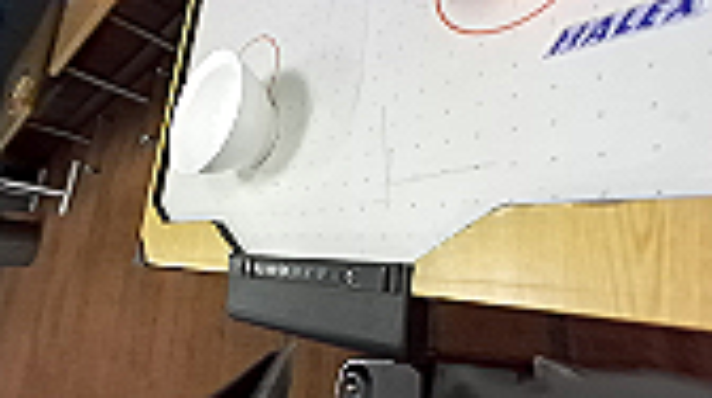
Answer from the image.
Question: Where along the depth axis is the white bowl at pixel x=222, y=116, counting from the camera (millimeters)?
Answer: About 493 millimeters

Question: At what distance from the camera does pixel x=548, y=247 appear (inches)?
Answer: About 8.6 inches

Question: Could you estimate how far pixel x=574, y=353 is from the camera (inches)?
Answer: About 33.5 inches

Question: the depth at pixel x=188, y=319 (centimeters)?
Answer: About 184.7 centimeters

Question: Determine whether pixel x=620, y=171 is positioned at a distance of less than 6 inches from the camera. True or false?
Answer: False

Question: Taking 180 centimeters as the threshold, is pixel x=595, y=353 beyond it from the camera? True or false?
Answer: False

